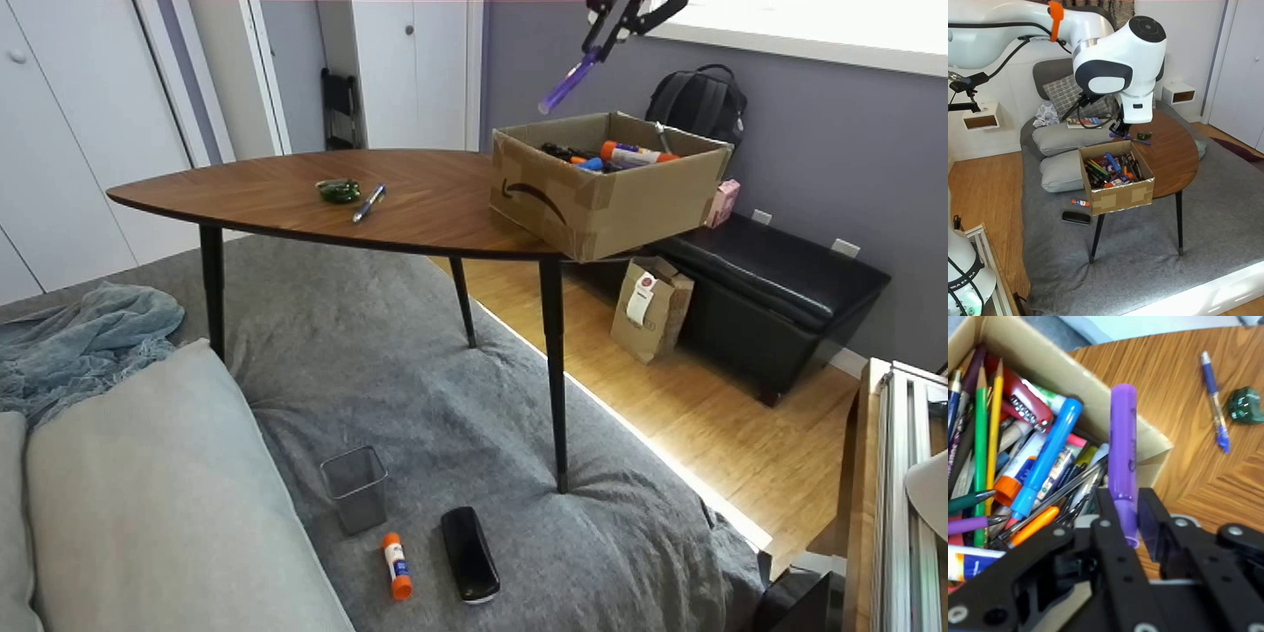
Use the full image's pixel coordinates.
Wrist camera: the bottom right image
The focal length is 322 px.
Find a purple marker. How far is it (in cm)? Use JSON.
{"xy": [1123, 442], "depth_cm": 18.5}
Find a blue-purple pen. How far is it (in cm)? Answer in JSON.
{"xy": [1211, 393], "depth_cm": 44.1}
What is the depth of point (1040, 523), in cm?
29.0
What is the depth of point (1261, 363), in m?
0.486
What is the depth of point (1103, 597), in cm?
9.0
